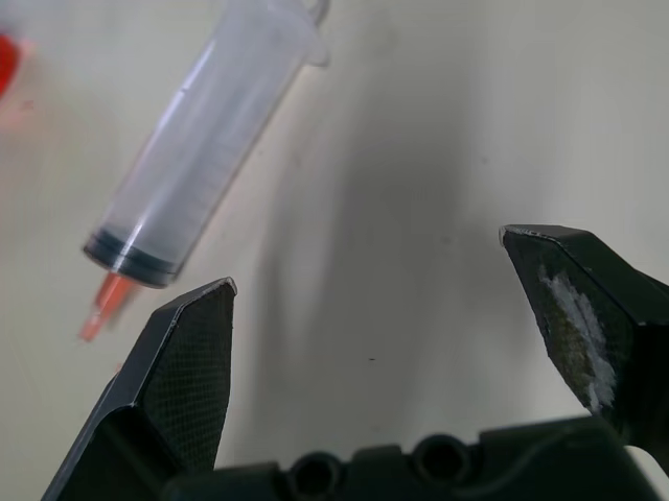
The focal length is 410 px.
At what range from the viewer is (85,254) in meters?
0.167

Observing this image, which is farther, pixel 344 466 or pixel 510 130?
pixel 510 130

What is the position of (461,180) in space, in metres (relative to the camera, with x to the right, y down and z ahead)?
(0.049, -0.026, 0.153)

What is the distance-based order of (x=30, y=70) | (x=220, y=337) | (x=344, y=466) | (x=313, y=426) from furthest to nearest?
(x=30, y=70) → (x=313, y=426) → (x=220, y=337) → (x=344, y=466)

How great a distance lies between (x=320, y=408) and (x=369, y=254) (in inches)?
2.24

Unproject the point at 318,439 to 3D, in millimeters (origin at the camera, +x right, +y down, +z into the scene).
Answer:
(-4, 63, 136)

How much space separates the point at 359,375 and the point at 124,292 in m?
0.098

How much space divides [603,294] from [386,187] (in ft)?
0.332

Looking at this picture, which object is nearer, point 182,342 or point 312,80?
point 182,342

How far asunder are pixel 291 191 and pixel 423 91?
6.7cm

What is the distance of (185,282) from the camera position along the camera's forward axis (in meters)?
0.162

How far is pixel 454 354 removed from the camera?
5.27 inches

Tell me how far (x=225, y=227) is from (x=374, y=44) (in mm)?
101

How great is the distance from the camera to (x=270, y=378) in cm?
14.6

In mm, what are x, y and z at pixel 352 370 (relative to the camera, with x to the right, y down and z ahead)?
(8, 41, 141)

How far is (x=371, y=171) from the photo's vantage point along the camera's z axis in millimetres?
162

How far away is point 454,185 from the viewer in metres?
0.153

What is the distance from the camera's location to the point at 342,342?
0.145 meters

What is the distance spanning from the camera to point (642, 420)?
0.061m

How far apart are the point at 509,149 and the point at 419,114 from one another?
1.46 inches

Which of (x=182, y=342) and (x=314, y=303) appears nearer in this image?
(x=182, y=342)

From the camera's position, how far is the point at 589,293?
0.069 meters

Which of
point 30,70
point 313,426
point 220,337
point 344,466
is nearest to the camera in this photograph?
point 344,466
